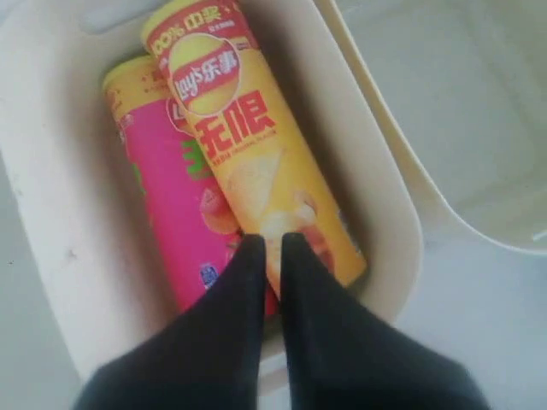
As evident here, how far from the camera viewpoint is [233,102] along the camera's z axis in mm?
264

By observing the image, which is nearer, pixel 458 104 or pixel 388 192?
pixel 388 192

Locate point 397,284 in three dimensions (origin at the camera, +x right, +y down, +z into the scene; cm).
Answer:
(6.3, 5.0, 21.1)

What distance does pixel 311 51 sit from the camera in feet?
0.796

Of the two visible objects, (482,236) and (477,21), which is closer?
(482,236)

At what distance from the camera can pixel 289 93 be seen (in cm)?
29.2

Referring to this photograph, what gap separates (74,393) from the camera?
34.3cm

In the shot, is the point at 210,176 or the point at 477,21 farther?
the point at 477,21

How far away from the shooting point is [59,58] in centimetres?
26.3

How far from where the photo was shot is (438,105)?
0.365 meters

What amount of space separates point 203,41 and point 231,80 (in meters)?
0.032

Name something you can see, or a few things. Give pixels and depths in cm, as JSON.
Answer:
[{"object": "yellow chip tube", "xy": [249, 154], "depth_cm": 25.8}, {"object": "pink chip tube", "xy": [172, 201], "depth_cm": 27.8}]

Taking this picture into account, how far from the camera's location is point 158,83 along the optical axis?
11.54 inches

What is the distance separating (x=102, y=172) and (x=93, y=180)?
0.014 m

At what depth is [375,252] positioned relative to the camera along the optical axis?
24.5 cm

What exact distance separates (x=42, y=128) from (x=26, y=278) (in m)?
0.175

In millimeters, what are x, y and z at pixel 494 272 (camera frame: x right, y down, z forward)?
(177, 69, 338)

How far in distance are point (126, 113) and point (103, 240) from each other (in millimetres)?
89
